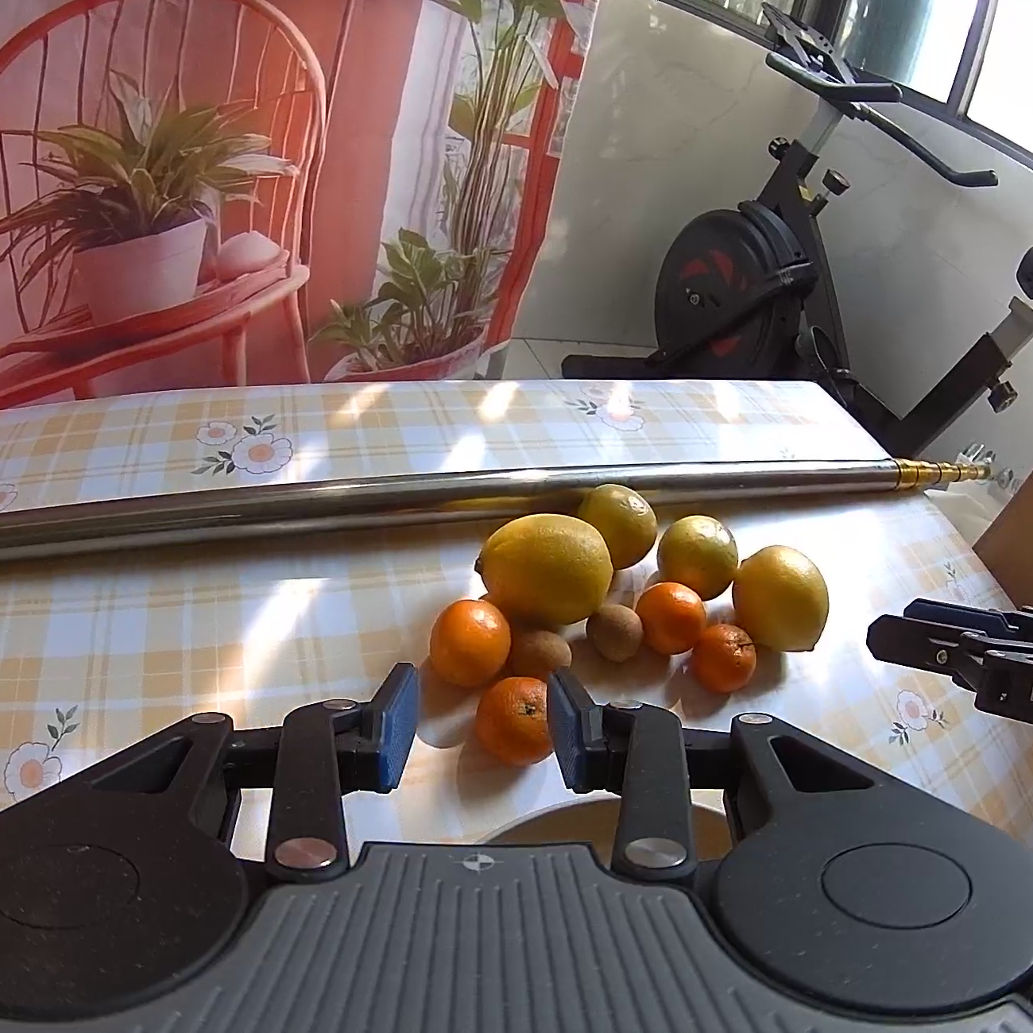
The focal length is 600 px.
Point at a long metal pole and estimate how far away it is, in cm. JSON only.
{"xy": [268, 511], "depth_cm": 29.2}
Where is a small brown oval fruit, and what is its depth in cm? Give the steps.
Pixel: (612, 629)
Opposite edges: (595, 611), (636, 652)
Apparent size = √((636 − 595)² + (652 − 611)²) = 58 px
Actual size ≈ 2.9 cm
Depth = focal length × actual size ÷ apparent size = 600 × 2.9 ÷ 58 = 30.0 cm
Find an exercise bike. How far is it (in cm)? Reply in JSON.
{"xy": [744, 295], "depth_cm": 109.7}
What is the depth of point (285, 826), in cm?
6.5
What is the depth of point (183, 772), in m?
0.074
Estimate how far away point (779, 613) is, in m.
0.289
